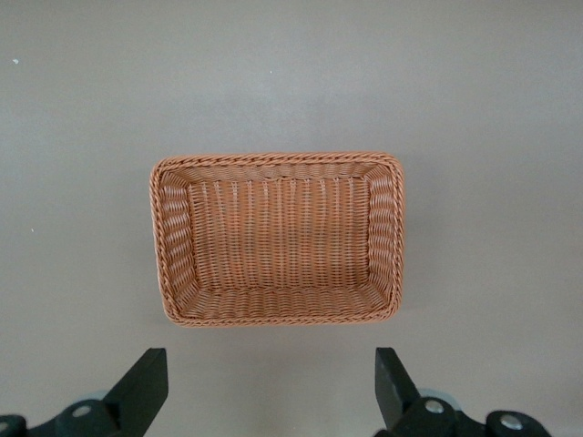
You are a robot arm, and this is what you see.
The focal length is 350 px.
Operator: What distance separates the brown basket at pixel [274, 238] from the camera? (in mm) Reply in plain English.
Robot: In camera coordinates, the brown basket at pixel [274, 238] has a depth of 542 mm.
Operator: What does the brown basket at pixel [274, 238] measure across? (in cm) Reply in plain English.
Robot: The brown basket at pixel [274, 238] has a width of 24 cm.
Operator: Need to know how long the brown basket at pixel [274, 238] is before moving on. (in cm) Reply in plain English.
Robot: A ruler laid along the brown basket at pixel [274, 238] would read about 34 cm.
